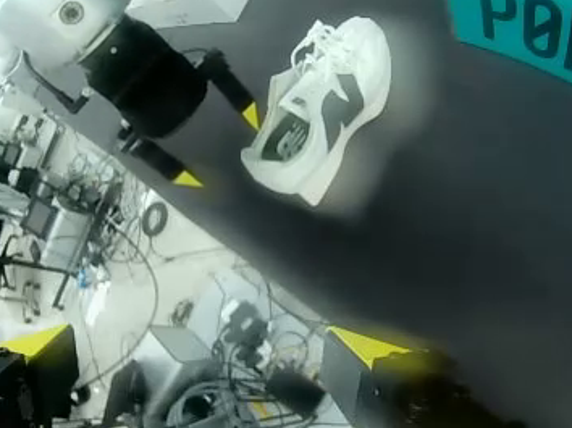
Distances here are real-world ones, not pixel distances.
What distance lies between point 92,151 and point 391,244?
2440 mm

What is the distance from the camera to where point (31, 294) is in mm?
2383

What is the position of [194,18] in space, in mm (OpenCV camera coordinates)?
(-190, -459, 684)

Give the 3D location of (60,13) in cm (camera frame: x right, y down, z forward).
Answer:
(-14.2, -13.8, 16.3)

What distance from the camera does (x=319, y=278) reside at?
0.43 m

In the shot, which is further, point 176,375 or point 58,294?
point 58,294

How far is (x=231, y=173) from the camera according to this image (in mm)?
546

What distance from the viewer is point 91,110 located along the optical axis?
89.9cm

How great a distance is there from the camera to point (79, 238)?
75.86 inches

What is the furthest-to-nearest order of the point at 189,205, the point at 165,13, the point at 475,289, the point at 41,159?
1. the point at 41,159
2. the point at 165,13
3. the point at 189,205
4. the point at 475,289

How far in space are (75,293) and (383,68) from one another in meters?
2.36

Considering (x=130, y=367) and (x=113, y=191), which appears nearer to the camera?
(x=130, y=367)

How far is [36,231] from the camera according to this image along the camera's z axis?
1.75 metres

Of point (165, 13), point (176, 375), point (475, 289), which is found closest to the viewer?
point (475, 289)

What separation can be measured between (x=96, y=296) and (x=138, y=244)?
1.695 feet

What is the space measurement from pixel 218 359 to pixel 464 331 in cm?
106.5

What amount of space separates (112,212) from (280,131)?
73.61 inches

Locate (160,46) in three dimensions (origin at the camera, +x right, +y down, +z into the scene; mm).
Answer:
(-95, -138, 240)

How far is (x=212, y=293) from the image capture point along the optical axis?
136.3cm

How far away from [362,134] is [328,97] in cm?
8.4

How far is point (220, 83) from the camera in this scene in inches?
12.52

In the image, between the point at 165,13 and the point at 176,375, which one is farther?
the point at 176,375

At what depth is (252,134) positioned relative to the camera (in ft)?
1.78
